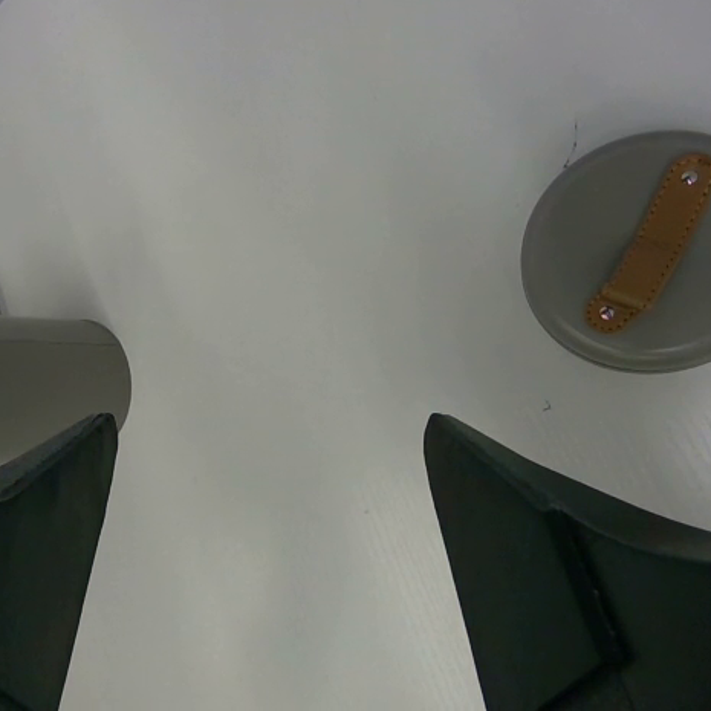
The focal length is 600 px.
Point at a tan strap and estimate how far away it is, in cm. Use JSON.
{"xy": [638, 282], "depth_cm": 25.2}
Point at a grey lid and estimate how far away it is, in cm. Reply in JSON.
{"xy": [586, 217], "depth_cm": 27.3}
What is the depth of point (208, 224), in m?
0.41
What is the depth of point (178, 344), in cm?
42.7
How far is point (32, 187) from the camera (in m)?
0.51
